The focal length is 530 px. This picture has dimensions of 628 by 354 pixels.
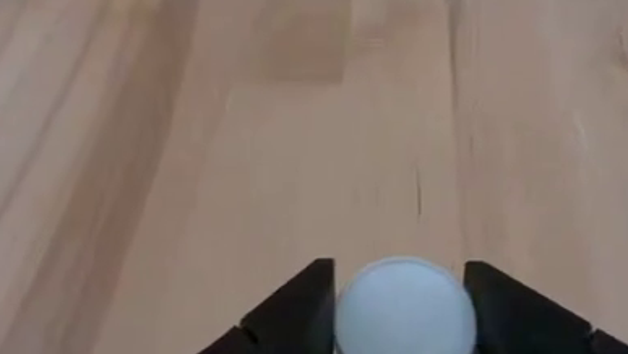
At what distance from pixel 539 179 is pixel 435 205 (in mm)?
42

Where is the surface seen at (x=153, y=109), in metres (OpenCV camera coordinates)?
(-0.066, -0.027, 0.224)

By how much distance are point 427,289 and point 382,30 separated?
179 mm

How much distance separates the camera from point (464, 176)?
194 millimetres

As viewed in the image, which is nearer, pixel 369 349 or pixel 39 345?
pixel 369 349

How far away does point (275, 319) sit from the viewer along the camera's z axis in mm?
78

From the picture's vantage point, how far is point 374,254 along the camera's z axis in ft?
0.577

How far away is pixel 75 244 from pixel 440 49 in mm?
170

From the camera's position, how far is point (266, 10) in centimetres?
26.2

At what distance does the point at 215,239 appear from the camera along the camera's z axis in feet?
0.601

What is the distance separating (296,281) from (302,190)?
101mm

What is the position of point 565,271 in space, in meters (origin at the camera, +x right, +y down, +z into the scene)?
(0.084, 0.032, 0.167)

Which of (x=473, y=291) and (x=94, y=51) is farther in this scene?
(x=94, y=51)

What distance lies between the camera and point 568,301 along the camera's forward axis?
0.161 m

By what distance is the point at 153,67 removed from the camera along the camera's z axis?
24.0cm

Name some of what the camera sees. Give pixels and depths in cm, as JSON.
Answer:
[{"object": "white-capped medicine bottle", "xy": [403, 340], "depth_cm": 9.0}]

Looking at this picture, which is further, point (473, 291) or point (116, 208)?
point (116, 208)

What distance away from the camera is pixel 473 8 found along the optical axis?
0.256 meters
